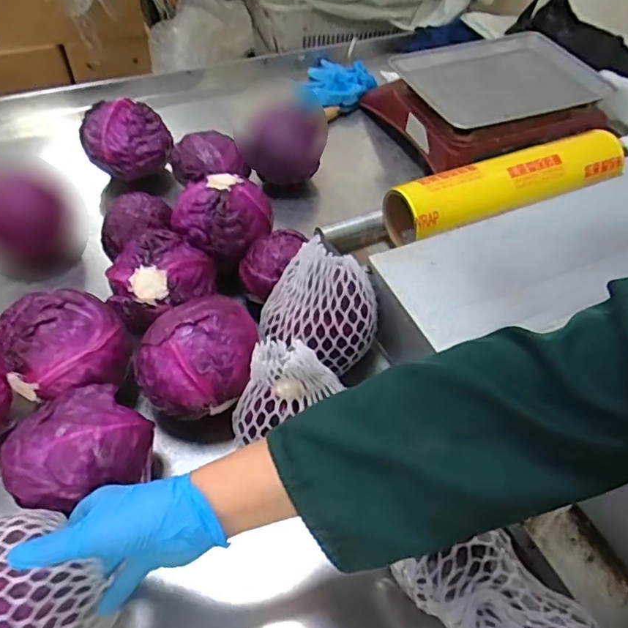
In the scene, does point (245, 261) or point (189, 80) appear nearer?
point (245, 261)

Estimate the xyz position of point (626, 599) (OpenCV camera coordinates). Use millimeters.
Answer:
(271, 247, 453)

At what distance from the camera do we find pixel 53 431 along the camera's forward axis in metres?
0.45

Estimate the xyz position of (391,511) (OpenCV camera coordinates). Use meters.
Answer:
(0.048, 0.123, 0.327)

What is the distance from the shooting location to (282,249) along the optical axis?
66.1cm

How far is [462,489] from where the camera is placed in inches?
12.45

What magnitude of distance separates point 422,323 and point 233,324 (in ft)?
0.65

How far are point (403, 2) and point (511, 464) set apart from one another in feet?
4.73

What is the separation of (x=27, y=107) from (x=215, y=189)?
1.656 ft

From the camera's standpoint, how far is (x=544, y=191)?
766 mm

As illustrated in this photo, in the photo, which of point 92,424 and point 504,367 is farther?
point 92,424

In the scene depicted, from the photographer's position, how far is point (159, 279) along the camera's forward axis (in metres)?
0.60

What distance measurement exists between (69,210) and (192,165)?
14.37 inches

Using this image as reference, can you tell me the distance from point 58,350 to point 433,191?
0.49 metres

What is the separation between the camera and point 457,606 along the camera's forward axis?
0.41 metres

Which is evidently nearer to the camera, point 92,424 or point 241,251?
point 92,424

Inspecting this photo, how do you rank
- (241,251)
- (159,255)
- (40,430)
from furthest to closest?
(241,251) > (159,255) > (40,430)

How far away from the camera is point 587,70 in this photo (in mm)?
1012

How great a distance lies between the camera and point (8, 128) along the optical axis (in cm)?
95.4

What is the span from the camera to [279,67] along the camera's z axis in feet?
3.73

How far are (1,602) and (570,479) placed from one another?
39.8cm

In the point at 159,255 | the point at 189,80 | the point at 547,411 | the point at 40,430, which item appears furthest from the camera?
the point at 189,80

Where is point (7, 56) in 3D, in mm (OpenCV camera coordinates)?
(-884, -743, 1561)
